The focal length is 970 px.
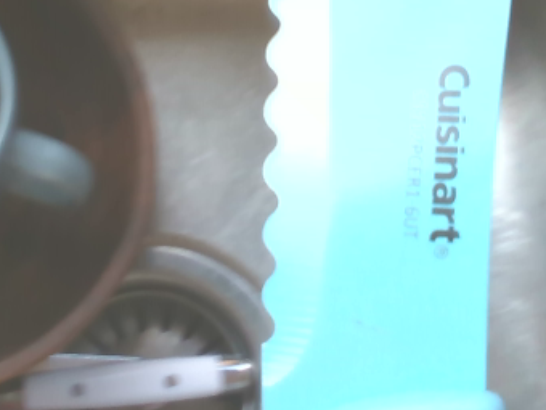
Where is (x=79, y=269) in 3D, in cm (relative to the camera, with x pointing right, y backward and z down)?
(-7.0, -35.1, 2.3)

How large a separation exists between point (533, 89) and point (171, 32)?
15.2 cm

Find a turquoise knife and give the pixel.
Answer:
(394, 143)

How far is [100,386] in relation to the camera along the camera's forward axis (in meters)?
0.361

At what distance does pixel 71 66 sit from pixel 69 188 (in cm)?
6.4

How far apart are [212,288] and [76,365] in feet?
0.196

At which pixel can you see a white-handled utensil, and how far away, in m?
(137, 383), 0.364 m

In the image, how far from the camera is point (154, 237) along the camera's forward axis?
383 millimetres

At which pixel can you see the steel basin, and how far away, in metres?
(195,79), 0.397 metres

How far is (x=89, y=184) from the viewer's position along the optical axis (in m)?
0.323

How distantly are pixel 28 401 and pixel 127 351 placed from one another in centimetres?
4.5

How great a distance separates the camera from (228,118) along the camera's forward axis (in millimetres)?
396

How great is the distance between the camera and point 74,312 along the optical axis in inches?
12.73

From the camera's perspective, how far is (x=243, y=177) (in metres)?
0.392

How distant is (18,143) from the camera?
11.74 inches

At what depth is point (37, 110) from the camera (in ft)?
1.190

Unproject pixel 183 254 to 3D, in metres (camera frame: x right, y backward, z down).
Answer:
(-0.035, -0.382, 0.020)
